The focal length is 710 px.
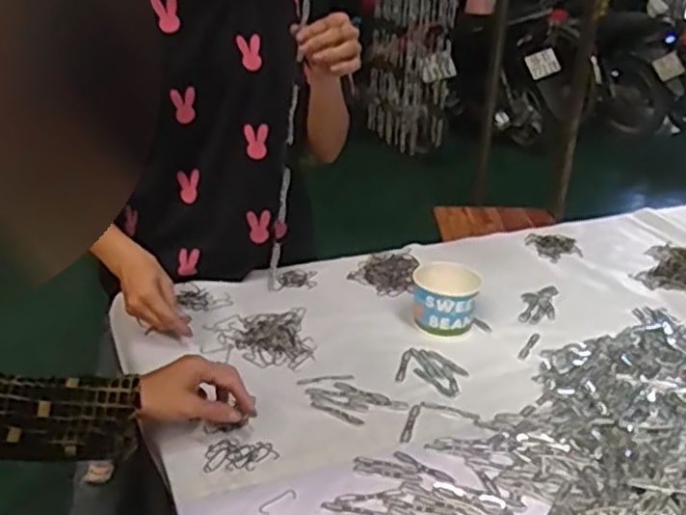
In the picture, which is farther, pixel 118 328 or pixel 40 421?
pixel 118 328

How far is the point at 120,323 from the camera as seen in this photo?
1.01 meters

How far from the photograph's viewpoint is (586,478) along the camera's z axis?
71.5cm

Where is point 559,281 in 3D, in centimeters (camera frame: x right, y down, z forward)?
(34.7, 3.8, 114.5)

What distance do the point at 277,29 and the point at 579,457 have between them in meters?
0.70

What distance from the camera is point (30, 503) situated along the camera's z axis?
1.88 meters

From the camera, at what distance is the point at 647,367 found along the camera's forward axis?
0.88 m

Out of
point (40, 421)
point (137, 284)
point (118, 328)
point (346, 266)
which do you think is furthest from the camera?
point (346, 266)

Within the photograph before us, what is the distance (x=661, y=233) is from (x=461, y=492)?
82.8 centimetres

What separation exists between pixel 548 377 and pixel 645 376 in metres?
0.11

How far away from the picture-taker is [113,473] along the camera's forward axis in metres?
1.14

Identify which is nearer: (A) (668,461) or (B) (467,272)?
(A) (668,461)

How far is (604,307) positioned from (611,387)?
245 mm

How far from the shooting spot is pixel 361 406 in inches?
32.55

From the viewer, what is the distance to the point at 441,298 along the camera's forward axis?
37.12 inches

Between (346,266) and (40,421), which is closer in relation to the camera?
(40,421)

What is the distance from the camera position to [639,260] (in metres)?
1.21

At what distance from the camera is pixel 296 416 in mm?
807

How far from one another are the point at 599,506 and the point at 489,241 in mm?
664

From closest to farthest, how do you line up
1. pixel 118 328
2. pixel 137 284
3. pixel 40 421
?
pixel 40 421
pixel 137 284
pixel 118 328

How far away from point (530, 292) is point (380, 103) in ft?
3.31

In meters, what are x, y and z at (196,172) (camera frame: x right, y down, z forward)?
(-0.217, -0.126, 1.051)

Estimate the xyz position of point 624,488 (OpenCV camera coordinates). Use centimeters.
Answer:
(27.1, 22.2, 68.6)
